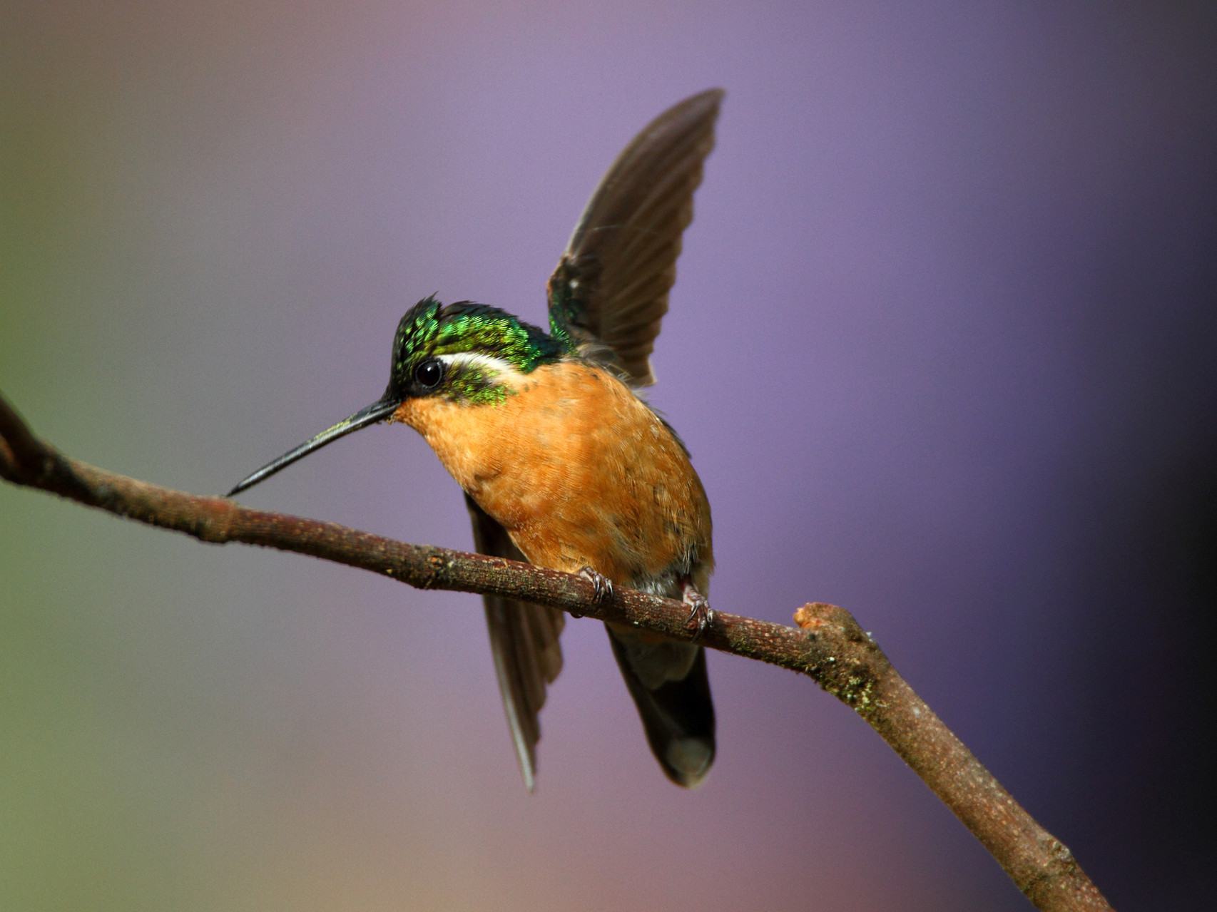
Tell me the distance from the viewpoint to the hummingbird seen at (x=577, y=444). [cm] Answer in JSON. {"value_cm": 14.6}
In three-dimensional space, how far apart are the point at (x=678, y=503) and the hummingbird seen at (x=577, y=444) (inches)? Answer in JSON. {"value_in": 0.7}
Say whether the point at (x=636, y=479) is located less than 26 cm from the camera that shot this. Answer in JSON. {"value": true}
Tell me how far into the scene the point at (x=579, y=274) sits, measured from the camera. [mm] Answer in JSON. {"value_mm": 178}
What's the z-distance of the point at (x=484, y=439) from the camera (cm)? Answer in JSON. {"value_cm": 14.5}
